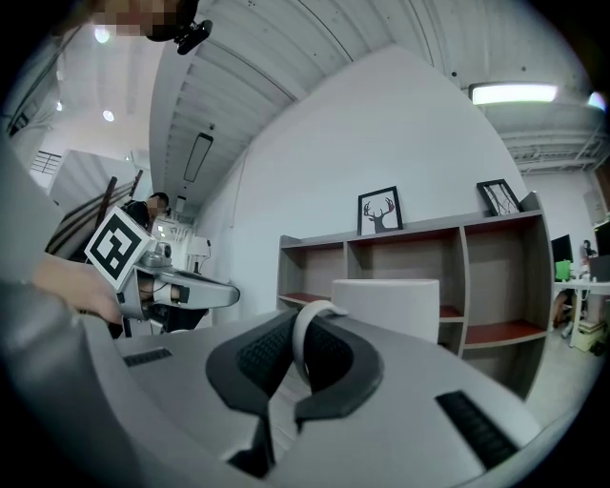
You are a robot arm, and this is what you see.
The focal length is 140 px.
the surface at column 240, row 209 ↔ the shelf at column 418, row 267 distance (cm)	147.0
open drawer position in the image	Not visible.
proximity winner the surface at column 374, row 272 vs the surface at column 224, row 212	surface at column 374, row 272
